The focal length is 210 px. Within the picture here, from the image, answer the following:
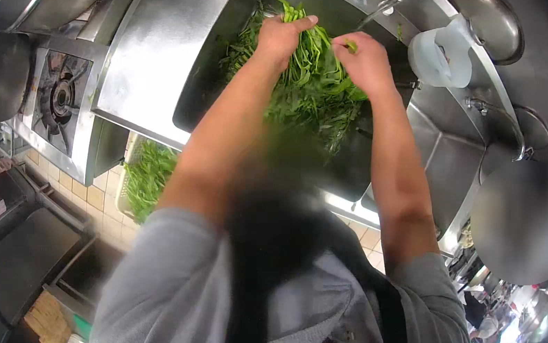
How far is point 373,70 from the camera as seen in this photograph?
28.5cm

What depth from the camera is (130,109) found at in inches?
15.68

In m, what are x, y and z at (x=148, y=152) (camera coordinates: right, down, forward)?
(-0.403, -0.062, 0.601)

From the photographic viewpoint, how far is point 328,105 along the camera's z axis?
2.308 feet

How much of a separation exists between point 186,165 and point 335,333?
26.0 centimetres

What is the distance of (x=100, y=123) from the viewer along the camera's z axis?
441 mm

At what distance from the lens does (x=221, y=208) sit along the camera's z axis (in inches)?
10.25

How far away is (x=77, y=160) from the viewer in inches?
16.39

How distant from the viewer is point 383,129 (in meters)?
0.296

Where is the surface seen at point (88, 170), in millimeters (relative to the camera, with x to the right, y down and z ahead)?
(-560, -7, 464)

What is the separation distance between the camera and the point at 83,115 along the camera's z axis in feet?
1.251

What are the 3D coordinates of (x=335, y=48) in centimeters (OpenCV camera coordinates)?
(11.0, -21.7, 32.1)

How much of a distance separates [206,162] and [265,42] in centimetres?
20.6

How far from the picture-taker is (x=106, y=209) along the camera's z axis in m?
1.278
